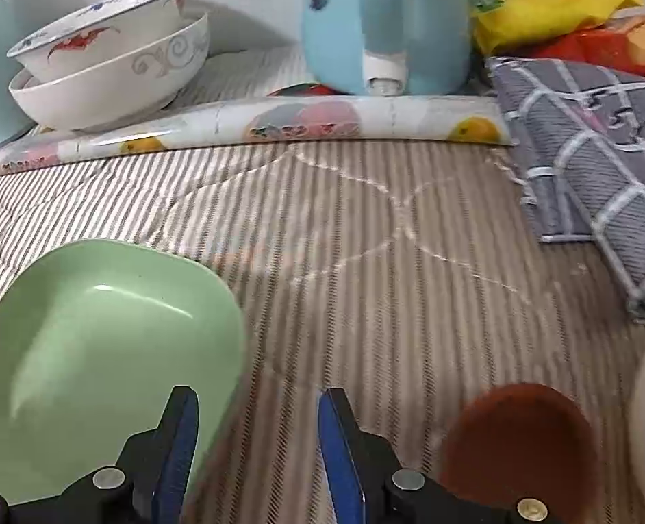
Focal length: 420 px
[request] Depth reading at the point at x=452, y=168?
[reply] 27.3 centimetres.
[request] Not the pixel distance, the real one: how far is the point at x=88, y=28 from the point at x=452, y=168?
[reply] 27.5 centimetres.
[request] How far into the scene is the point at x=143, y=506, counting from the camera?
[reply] 6.3 centimetres.
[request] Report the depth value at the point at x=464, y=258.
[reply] 22.7 centimetres.
